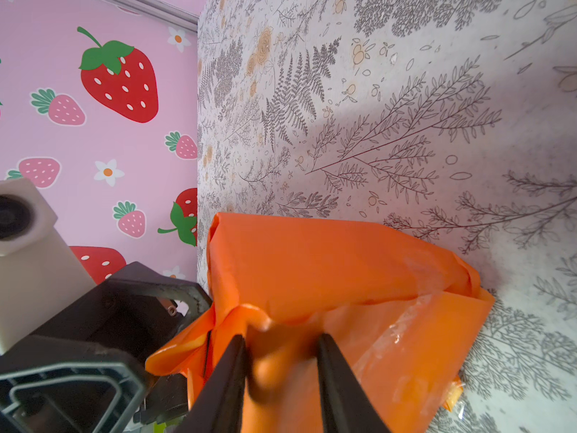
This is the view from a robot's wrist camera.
In this picture, how far from the camera is the grey floral covering @ (x=427, y=112), in inches? A rough figure will do. Tell me briefly.
=> Its depth is about 7 in.
In this picture, how far from the camera is the surface at (x=273, y=341), in inches? A rough figure will do. Tell me briefly.
=> Its depth is about 3 in.
In this picture, how far from the camera is the surface at (x=498, y=121), in inches? A rough figure will do. Tell me briefly.
=> Its depth is about 5 in.
In this picture, how far from the camera is the surface at (x=117, y=93), in inches? A rough figure will do. Tell me briefly.
=> Its depth is about 24 in.
In this picture, how far from the camera is the surface at (x=199, y=128), in inches? A rough figure will do. Tell me briefly.
=> Its depth is about 25 in.
